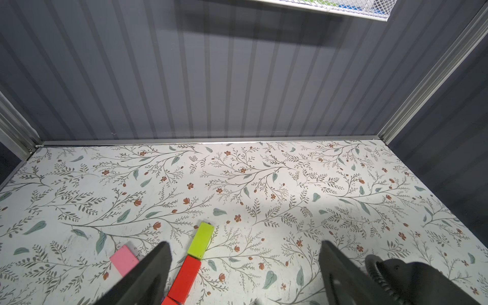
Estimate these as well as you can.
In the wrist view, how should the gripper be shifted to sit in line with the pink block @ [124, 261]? 21.0 cm left / 20.7 cm down
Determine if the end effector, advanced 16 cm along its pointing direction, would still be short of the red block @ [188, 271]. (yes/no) no
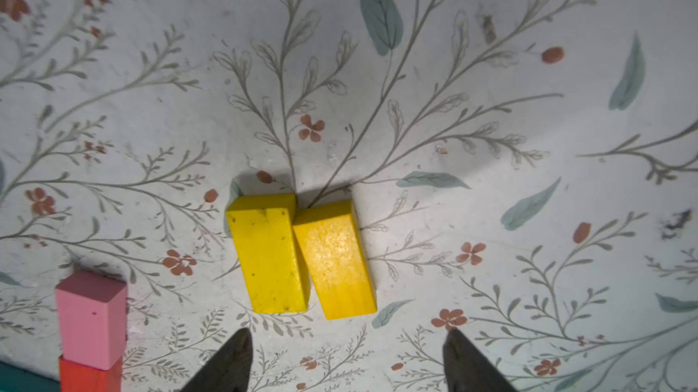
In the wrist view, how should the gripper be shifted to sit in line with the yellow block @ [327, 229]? 1.2 cm left / 1.7 cm up
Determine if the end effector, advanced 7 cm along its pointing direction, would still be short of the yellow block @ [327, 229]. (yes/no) no
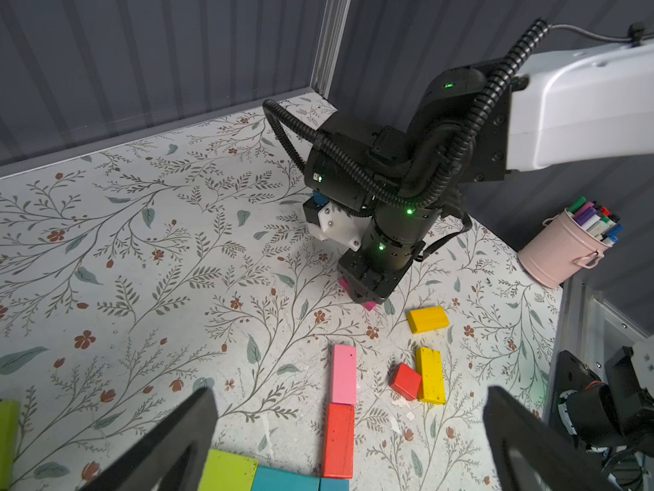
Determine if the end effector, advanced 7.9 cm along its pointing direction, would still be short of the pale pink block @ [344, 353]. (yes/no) yes
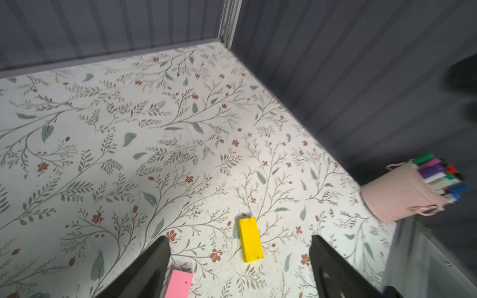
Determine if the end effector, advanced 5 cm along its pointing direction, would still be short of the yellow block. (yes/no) yes
